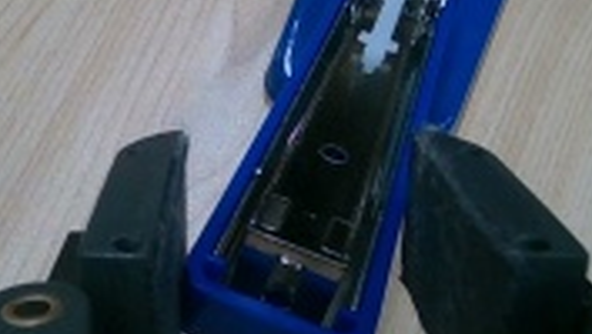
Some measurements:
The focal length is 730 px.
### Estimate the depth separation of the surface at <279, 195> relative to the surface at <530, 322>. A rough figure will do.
4 cm

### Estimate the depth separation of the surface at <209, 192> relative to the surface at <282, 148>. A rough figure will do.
6 cm

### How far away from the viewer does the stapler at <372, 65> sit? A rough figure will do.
15 cm

